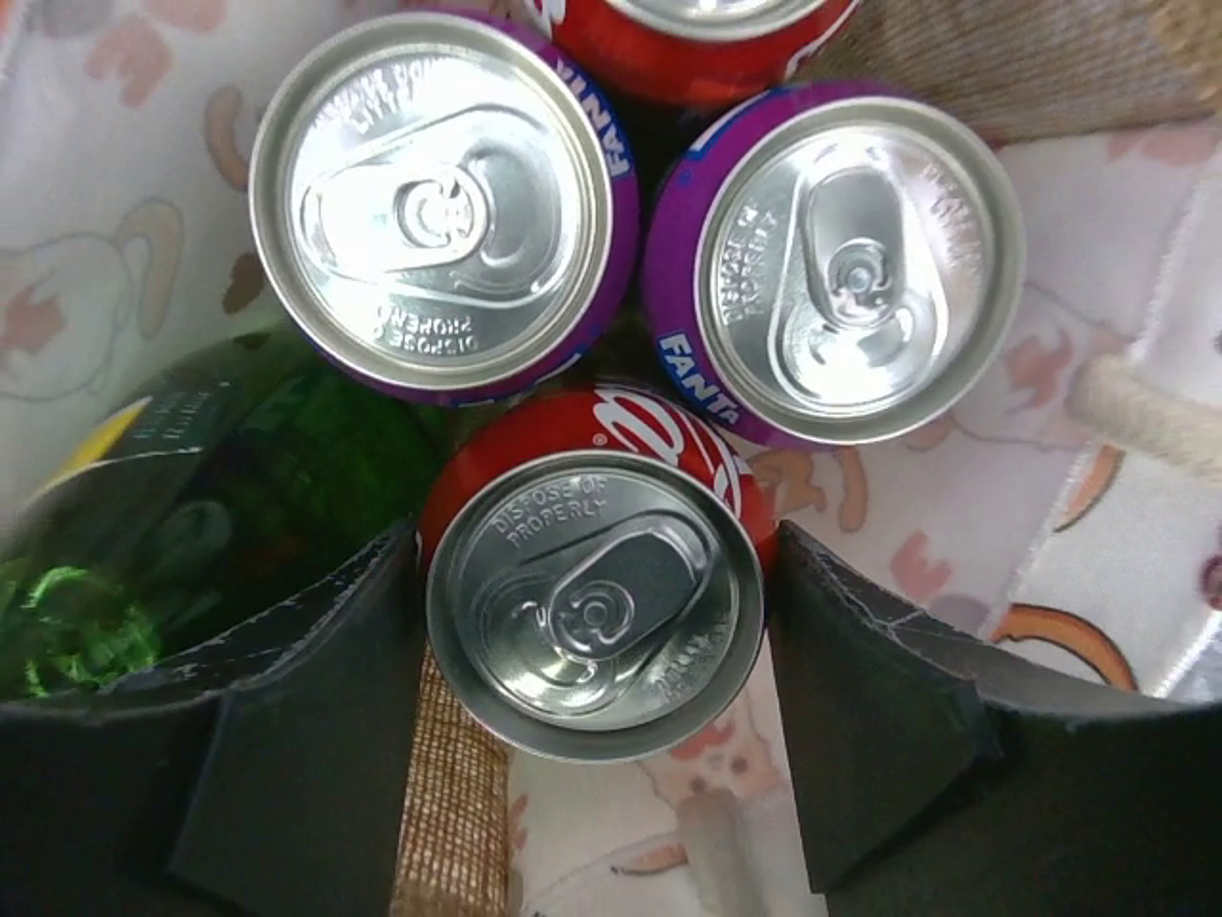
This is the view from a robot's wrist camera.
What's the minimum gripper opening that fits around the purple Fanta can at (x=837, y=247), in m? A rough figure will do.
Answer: My estimate is 0.06 metres.
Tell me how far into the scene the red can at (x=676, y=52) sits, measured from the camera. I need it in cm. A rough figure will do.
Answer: 11 centimetres.
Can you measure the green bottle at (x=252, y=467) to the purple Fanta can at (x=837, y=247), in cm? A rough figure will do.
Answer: 10 centimetres
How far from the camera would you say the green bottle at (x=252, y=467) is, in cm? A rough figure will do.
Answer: About 12 centimetres.
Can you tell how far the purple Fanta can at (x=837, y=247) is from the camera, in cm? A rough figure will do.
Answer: 12 centimetres.
